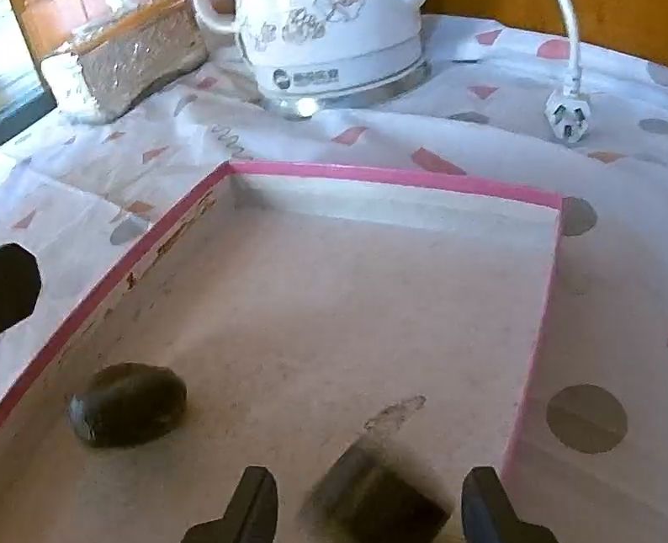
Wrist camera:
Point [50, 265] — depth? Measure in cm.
31.7

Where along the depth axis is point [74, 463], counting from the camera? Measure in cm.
18.5

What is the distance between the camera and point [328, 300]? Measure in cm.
22.8

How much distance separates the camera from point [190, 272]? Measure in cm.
26.4

